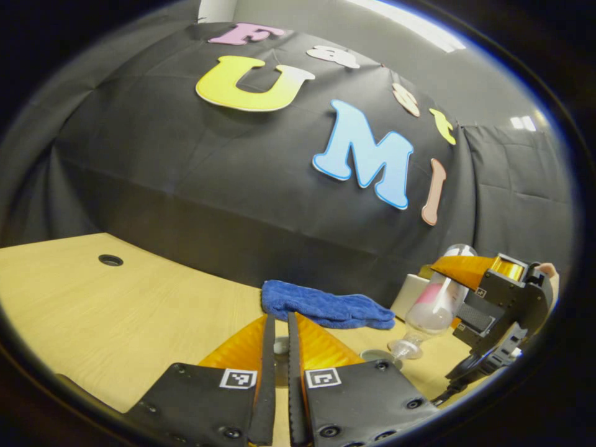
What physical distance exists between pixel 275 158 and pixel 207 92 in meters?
0.317

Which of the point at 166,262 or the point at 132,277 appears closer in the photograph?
the point at 132,277

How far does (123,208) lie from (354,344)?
67.7cm

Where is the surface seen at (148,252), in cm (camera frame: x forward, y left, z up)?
(41.7, 39.8, -8.8)

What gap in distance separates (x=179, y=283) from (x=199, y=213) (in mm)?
206

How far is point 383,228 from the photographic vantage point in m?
0.606

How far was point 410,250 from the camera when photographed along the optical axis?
0.650m

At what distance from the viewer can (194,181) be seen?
1.449 feet

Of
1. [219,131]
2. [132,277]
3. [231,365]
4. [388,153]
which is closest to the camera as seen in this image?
[231,365]

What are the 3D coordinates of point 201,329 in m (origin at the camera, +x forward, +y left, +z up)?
(0.220, 0.134, -0.173)

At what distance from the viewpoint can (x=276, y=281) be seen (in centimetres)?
50.7

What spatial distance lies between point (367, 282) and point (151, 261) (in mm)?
642

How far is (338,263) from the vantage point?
1.852ft

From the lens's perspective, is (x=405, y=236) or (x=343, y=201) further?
(x=405, y=236)

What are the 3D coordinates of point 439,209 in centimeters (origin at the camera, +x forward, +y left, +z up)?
(71.2, -62.9, 7.4)

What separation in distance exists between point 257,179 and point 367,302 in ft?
1.698

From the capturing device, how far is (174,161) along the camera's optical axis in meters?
0.419

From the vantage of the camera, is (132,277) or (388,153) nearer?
(132,277)

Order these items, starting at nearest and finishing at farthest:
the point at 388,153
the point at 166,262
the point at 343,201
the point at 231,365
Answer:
the point at 231,365
the point at 166,262
the point at 343,201
the point at 388,153

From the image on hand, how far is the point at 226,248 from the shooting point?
1.571 ft

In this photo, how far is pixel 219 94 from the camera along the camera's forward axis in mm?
421

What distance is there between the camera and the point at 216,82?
41.8 centimetres

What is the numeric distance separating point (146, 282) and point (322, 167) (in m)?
0.534
